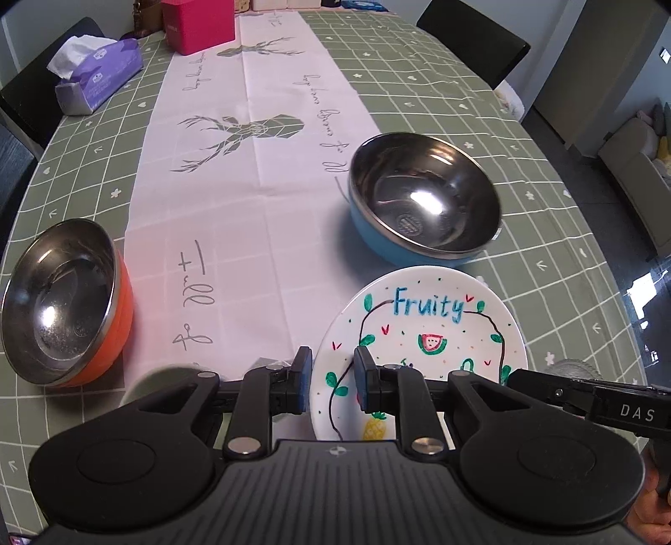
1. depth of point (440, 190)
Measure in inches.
I'd estimate 10.1 in.
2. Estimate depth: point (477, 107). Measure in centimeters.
I'd estimate 42.3 cm.
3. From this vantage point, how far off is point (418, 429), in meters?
About 0.066 m.
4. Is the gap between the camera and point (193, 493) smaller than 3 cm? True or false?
false
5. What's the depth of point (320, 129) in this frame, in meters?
I'd say 0.341 m.
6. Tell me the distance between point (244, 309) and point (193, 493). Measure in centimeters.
Just about 19.7 cm.
